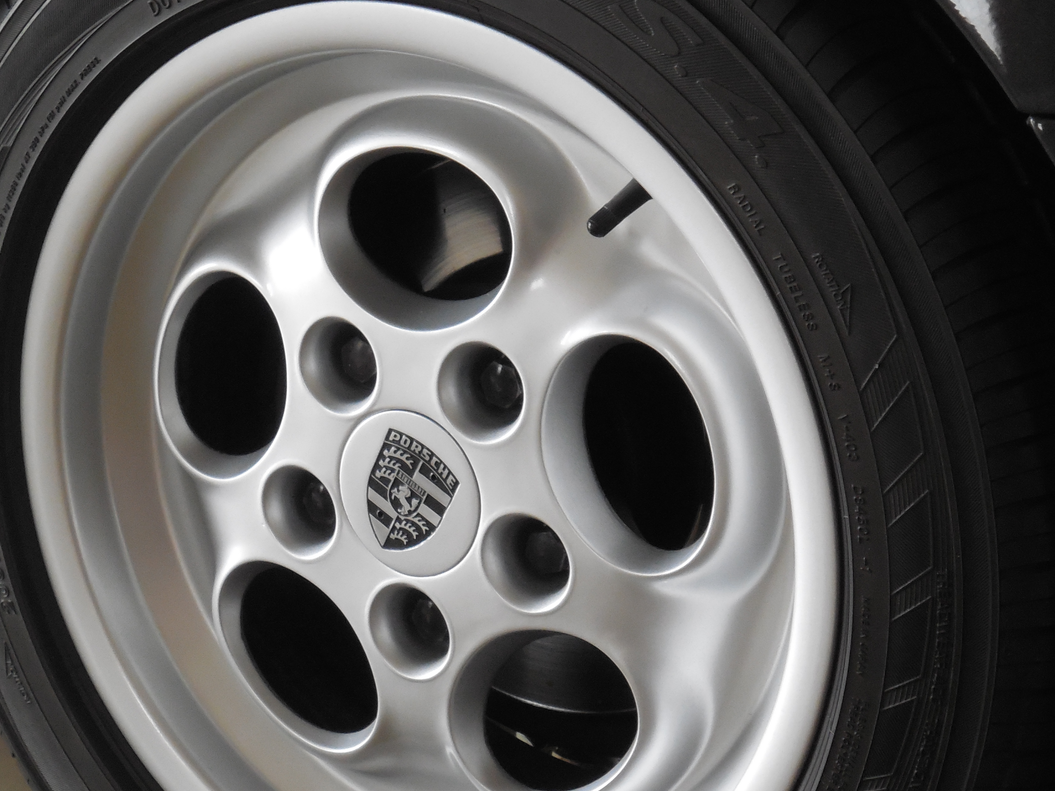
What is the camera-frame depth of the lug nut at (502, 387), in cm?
113.8
